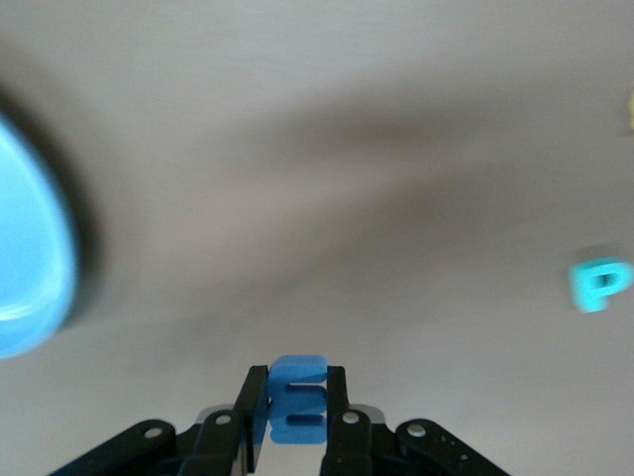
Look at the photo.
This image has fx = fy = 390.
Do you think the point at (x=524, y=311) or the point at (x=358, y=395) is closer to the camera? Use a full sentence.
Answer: In the depth comparison of the point at (x=524, y=311) and the point at (x=358, y=395), the closer one is the point at (x=524, y=311).
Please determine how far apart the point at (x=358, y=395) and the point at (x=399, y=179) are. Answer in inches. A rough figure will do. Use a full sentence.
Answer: The distance from the point at (x=358, y=395) to the point at (x=399, y=179) is 6 inches.
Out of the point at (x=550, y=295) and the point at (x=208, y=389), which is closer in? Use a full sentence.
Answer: Between the point at (x=550, y=295) and the point at (x=208, y=389), the one closer to the camera is the point at (x=550, y=295).
